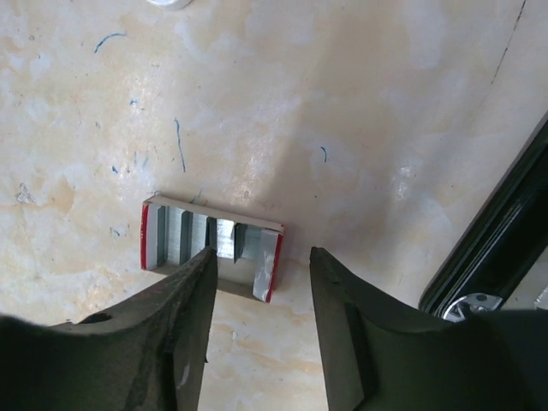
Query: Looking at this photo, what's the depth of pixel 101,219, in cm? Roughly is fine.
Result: About 18 cm
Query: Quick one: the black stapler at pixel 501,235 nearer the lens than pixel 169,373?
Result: No
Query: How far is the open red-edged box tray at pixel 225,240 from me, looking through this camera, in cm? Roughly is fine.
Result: About 16 cm
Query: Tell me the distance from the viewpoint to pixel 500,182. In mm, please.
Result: About 131 mm
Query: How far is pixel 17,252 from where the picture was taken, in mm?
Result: About 196 mm
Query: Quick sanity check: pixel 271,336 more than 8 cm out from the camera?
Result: Yes
